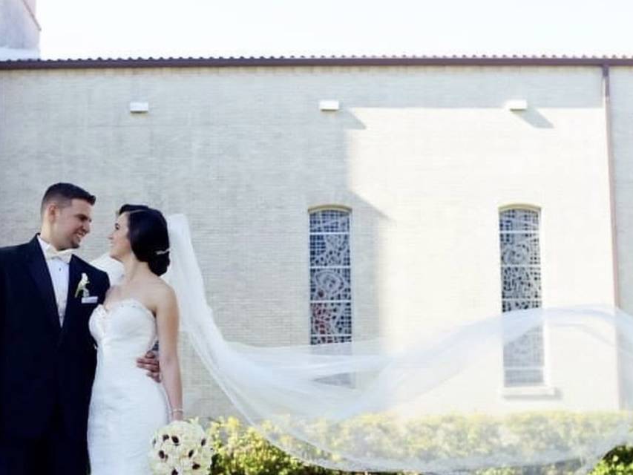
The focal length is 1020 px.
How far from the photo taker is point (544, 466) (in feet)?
20.5

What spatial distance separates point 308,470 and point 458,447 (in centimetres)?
457

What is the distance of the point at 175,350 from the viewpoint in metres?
5.20

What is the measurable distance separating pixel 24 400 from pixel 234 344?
5.53ft

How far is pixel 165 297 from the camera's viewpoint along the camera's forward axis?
5.18 metres

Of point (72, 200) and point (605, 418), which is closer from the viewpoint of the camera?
point (72, 200)

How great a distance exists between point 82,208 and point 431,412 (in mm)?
2792

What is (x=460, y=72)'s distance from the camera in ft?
49.5

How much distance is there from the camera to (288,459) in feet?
36.2

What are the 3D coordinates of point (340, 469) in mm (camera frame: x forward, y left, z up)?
(6291, -147, -1431)

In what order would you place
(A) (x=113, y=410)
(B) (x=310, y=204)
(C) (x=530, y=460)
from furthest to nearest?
(B) (x=310, y=204), (C) (x=530, y=460), (A) (x=113, y=410)

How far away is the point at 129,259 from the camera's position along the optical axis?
525 cm

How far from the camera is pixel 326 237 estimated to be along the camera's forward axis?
48.9 feet

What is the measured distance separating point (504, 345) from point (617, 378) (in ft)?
2.43

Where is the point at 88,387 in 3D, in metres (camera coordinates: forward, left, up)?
(5.28, 1.18, -0.78)

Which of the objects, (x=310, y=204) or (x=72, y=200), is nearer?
(x=72, y=200)

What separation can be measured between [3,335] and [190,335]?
119 cm

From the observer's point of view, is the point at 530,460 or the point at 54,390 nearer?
the point at 54,390

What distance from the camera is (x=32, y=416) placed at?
16.8ft

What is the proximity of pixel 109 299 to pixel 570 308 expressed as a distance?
9.56 feet

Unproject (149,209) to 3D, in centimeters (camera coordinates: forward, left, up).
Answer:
(526, 86, 14)

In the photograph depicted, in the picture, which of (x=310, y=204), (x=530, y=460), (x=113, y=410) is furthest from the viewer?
(x=310, y=204)

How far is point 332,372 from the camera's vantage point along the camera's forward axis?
6439 millimetres
